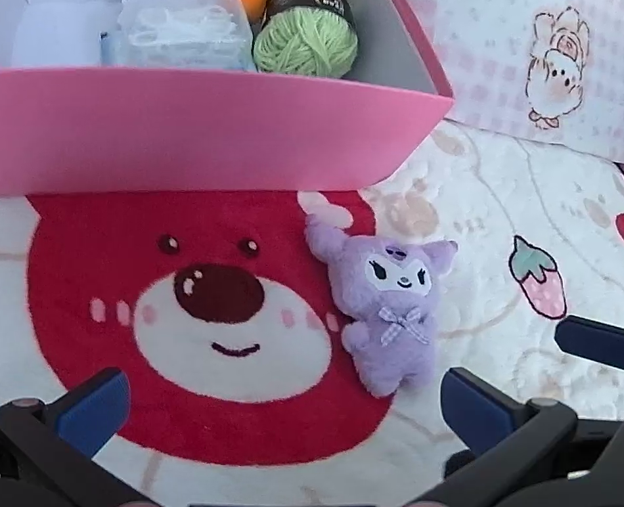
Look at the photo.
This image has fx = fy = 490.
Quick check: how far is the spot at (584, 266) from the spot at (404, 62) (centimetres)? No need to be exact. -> Approximately 27 cm.
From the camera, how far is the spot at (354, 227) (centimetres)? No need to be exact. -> Approximately 35 cm.
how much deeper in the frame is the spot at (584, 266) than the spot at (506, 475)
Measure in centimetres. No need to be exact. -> Approximately 36 cm.
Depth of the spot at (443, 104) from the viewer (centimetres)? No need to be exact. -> Approximately 29 cm.
